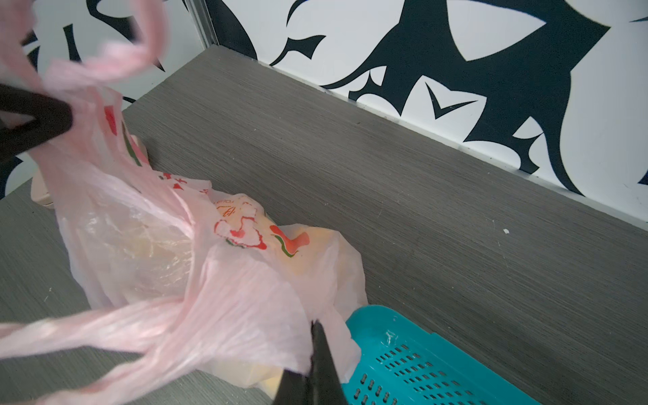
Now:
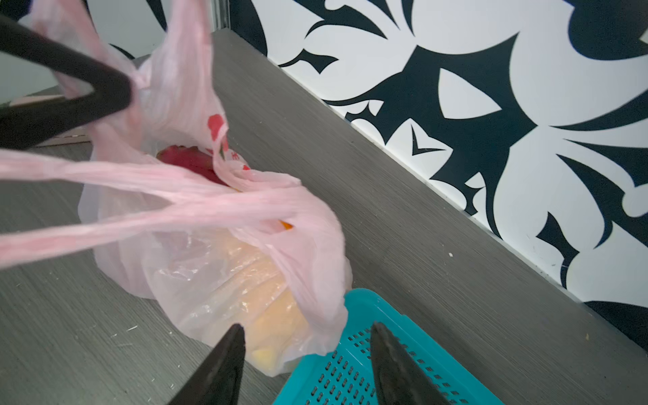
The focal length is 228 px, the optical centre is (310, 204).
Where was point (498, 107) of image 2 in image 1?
[541, 22]
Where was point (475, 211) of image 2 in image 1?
[535, 167]
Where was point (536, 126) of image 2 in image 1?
[607, 28]
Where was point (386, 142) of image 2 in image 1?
[400, 112]
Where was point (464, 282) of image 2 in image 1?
[531, 264]
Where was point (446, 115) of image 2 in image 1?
[467, 58]
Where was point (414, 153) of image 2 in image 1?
[437, 115]
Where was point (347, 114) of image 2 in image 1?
[350, 94]
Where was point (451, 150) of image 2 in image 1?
[484, 99]
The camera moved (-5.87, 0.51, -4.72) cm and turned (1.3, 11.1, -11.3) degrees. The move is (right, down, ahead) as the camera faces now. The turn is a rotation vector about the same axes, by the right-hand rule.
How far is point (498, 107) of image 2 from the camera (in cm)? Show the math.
In image 1: (541, 22)
Lens distortion: small, but non-square pixels can throw off triangulation
Depth ≈ 37.9 cm
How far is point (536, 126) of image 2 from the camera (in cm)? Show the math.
In image 1: (607, 28)
Lens distortion: small, but non-square pixels can throw off triangulation
Depth ≈ 36.4 cm
